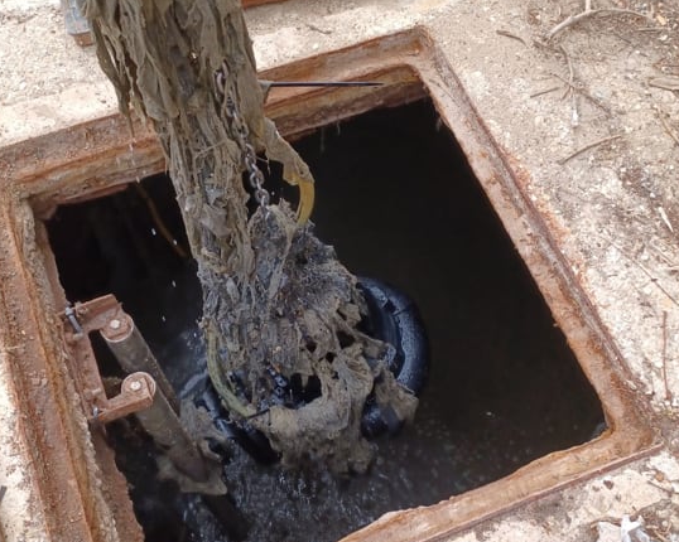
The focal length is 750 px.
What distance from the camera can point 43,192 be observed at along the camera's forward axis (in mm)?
2384

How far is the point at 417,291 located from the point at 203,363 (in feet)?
3.59

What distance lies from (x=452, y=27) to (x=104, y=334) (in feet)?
5.06

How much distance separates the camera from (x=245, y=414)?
8.50 feet

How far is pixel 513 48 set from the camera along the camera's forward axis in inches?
99.4

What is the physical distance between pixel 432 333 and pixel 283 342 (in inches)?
54.1

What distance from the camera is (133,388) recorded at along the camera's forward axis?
2033 mm

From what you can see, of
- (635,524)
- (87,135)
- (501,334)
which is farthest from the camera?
(501,334)

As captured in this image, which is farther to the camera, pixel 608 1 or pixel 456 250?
pixel 456 250

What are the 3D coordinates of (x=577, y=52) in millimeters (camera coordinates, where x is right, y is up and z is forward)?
(799, 735, 2508)

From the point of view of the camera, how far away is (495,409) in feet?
11.0

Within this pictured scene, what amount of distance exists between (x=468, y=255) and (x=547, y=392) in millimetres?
787

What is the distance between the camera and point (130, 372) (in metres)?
2.35

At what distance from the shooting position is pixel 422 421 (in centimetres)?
329

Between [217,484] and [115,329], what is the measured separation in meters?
0.75

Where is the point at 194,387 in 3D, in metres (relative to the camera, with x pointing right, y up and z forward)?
(-0.63, -0.51, 3.23)

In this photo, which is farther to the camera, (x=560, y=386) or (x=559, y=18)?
(x=560, y=386)

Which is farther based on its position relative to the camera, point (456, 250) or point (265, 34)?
point (456, 250)

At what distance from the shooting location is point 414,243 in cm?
382

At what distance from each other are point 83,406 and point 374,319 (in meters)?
1.22

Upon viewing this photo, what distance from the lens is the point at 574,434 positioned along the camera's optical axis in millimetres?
3196

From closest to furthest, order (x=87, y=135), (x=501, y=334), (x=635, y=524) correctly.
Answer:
(x=635, y=524) → (x=87, y=135) → (x=501, y=334)

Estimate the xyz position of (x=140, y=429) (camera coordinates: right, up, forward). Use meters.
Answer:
(-0.72, -0.57, 2.71)
